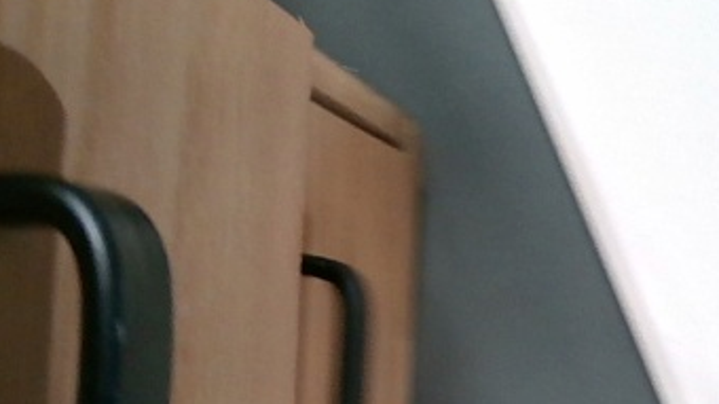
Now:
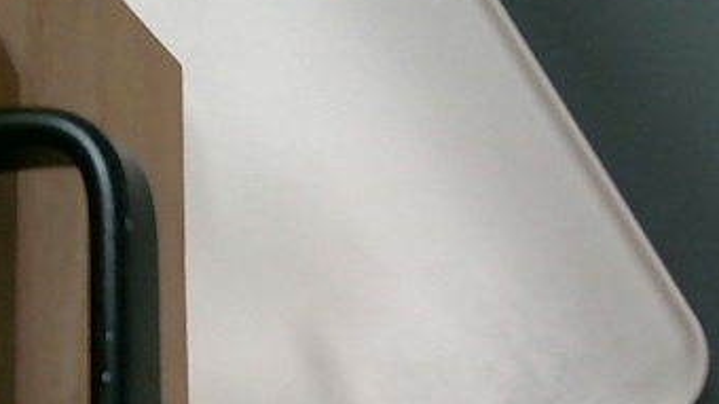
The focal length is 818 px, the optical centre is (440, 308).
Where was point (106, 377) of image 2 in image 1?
moved
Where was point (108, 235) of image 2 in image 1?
moved
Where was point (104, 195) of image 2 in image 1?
moved
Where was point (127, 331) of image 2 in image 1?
moved
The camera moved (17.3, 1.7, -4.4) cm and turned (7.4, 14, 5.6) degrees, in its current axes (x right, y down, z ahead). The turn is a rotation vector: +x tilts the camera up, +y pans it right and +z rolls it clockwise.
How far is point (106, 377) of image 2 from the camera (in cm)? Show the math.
Match in image 1: it moved, so can't triangulate
Depth by eye ≈ 12.5 cm
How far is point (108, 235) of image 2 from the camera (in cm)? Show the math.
Match in image 1: it moved, so can't triangulate
Depth by eye ≈ 13.3 cm
